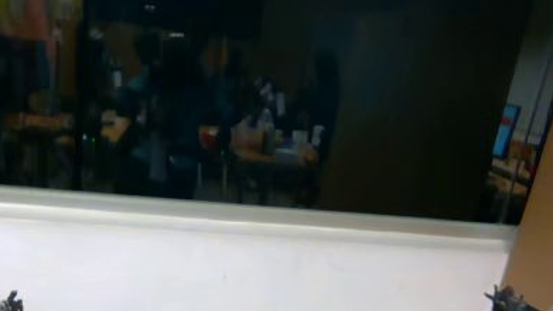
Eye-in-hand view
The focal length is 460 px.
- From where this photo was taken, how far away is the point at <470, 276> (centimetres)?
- 73.9 centimetres or so.
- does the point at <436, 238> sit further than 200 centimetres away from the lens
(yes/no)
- no
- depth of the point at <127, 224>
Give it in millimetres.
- 600 millimetres, roughly.
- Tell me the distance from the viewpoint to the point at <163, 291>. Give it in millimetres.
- Roughly 632 millimetres from the viewpoint.
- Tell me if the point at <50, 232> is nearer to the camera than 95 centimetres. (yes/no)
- yes
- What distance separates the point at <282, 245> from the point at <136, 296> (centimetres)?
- roughly 21.8 centimetres
